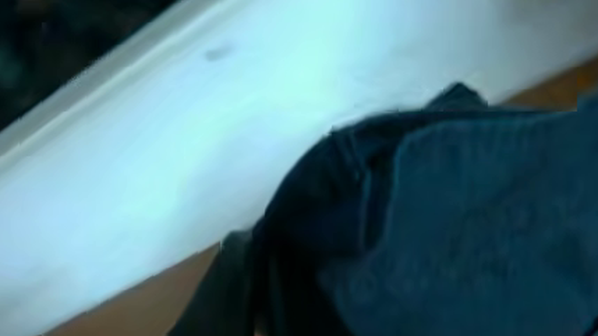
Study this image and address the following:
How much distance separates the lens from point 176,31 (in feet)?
1.71

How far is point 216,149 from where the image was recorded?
653 millimetres

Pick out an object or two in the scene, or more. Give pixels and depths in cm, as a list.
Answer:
- white wall (169,170): 65.6 cm

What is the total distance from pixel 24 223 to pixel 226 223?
1.031ft

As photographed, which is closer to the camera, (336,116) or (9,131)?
(9,131)

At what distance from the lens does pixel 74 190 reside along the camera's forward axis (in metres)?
0.63

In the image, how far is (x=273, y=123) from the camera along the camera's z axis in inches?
25.56

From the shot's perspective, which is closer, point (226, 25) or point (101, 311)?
point (226, 25)

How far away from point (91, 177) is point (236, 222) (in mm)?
251

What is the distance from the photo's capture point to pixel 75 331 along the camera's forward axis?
34.12 inches

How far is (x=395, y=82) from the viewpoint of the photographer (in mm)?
663

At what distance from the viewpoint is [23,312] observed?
787 mm

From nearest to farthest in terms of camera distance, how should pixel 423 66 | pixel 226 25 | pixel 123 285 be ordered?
pixel 226 25, pixel 423 66, pixel 123 285

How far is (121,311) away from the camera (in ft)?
2.82

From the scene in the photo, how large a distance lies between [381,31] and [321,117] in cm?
14.4

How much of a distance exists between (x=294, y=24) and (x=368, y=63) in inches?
4.92

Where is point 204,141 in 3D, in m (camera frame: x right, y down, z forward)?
(-0.135, -0.037, 0.636)

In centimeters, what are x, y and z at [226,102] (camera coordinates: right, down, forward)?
(-9.8, -8.7, 60.3)
